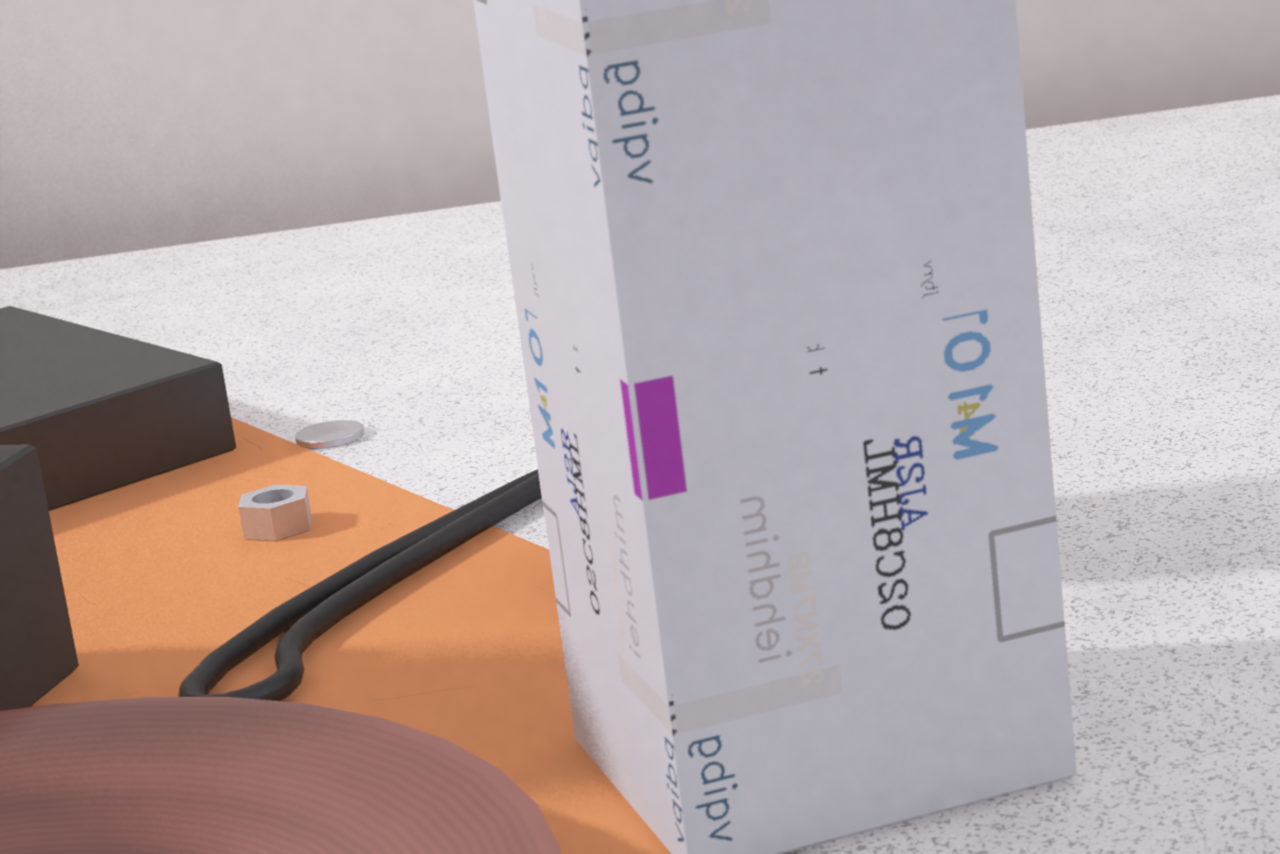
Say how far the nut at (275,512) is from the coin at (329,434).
7.7 cm
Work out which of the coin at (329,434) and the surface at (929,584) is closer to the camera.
the surface at (929,584)
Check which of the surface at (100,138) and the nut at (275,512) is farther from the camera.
the surface at (100,138)
